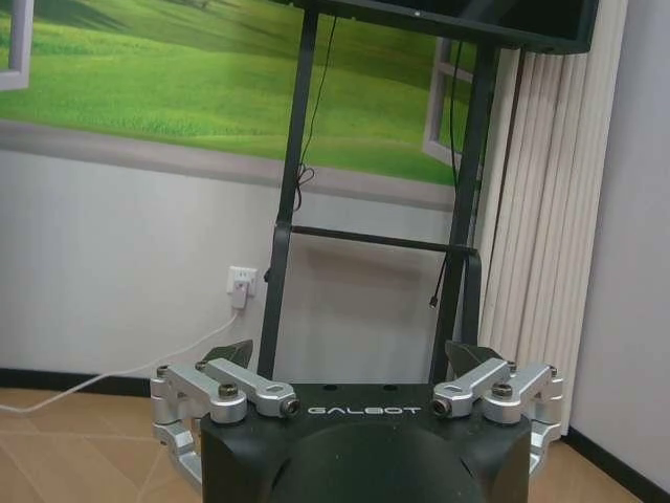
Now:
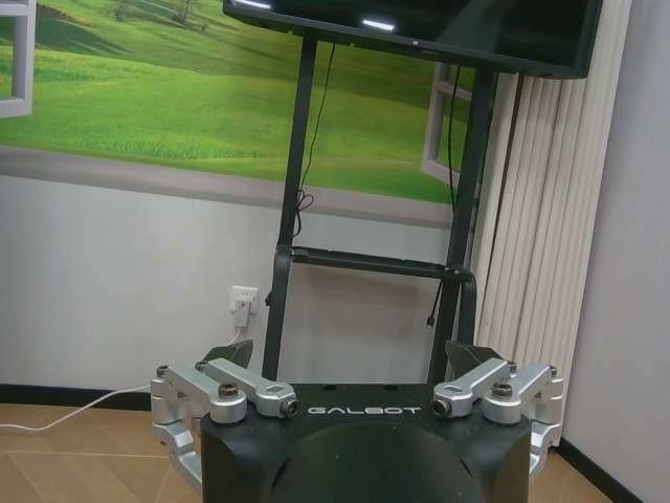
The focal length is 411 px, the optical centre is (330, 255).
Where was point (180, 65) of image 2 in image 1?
[180, 41]
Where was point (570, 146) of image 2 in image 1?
[572, 125]
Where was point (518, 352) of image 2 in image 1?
[524, 337]
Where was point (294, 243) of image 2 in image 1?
[294, 221]
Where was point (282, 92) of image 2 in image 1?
[282, 70]
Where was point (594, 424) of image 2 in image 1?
[602, 411]
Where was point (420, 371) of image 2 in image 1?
[423, 356]
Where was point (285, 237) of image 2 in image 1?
[285, 211]
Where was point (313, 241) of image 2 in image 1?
[313, 221]
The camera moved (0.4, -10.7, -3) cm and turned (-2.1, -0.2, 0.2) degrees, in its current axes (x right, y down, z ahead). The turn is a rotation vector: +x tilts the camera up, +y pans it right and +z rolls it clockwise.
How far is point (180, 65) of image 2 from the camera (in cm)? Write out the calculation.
Match in image 1: (180, 41)
Lens distortion: small
Without the rotation = (180, 41) rotated by (2.1, 0.2, -0.2) degrees = (178, 22)
Shift in y = 22 - 65 = -43 px
Pixels from centre = 22 - 255 = -233 px
Depth = (focal length · move down - pixels from centre · move ahead) / shift = (411 · (-10.7) - (-233) · (-3)) / (-43) = (-4397.7 - 699) / (-43) = -5096.7 / (-43) = 118.5 cm
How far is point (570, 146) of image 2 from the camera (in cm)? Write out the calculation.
Match in image 1: (572, 125)
Lens distortion: small
Without the rotation = (572, 125) rotated by (2.1, 0.2, -0.2) degrees = (576, 107)
Shift in y = 107 - 146 = -39 px
Pixels from centre = 107 - 255 = -148 px
Depth = (focal length · move down - pixels from centre · move ahead) / shift = (411 · (-10.7) - (-148) · (-3)) / (-39) = (-4397.7 - 444) / (-39) = -4841.7 / (-39) = 124.1 cm
